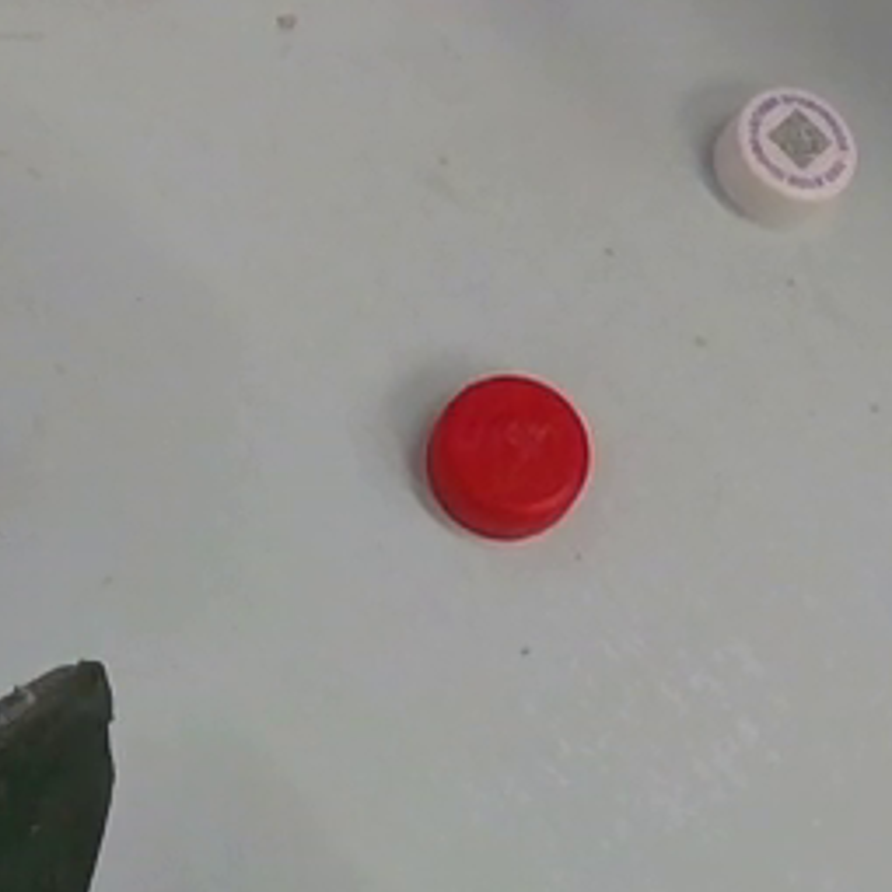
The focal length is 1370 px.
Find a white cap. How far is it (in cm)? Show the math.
Location: (785, 159)
Endpoints: (736, 208), (835, 109)
Span in the image = √((835 - 736)² + (208 - 109)²) = 140 px
Actual span ≈ 3.3 cm
Depth = focal length · actual span / span in the image = 1370 · 3.3 / 140 = 32.3 cm
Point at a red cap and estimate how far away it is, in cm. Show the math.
Location: (505, 459)
Endpoints: (472, 531), (544, 387)
Span in the image = √((544 - 472)² + (531 - 387)²) = 161 px
Actual span ≈ 3.2 cm
Depth = focal length · actual span / span in the image = 1370 · 3.2 / 161 = 27.2 cm
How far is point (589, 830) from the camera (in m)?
0.259
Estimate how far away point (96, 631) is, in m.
0.249
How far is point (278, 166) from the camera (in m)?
0.286
